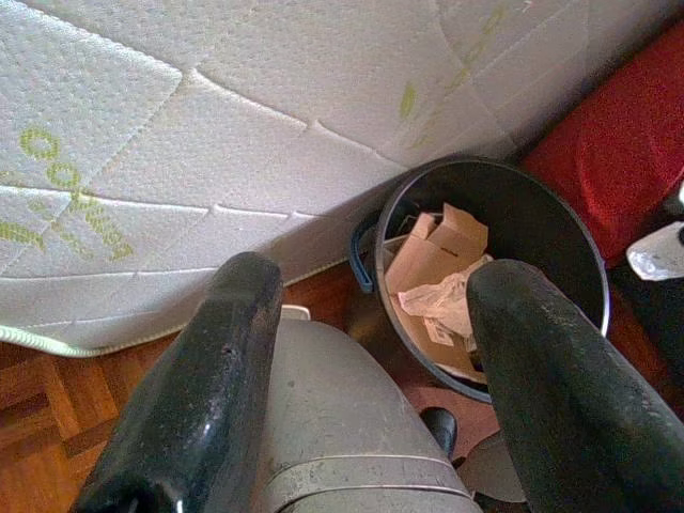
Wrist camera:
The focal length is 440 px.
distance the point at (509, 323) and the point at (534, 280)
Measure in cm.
roughly 1.3 centimetres
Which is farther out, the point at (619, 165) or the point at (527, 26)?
the point at (619, 165)
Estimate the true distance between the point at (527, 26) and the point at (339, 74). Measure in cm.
roughly 16.1 centimetres
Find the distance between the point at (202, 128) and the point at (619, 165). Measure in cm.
roughly 46.7 centimetres
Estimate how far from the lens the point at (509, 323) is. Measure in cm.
roughly 8.0 centimetres
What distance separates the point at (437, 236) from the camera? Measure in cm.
roughly 58.6 centimetres
